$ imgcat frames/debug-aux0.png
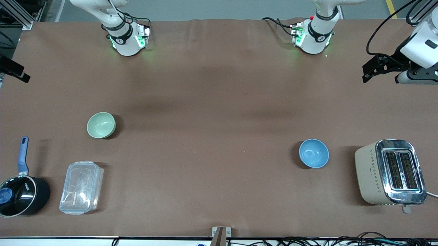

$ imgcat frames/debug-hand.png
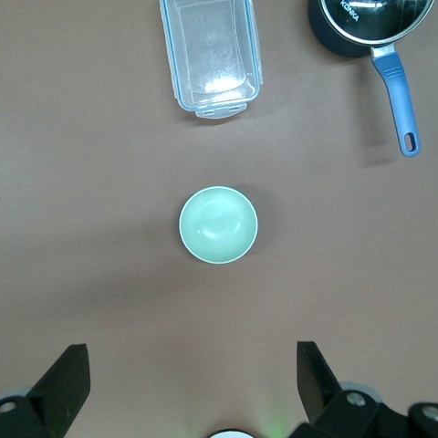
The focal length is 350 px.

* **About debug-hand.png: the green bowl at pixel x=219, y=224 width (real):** 13.7 cm
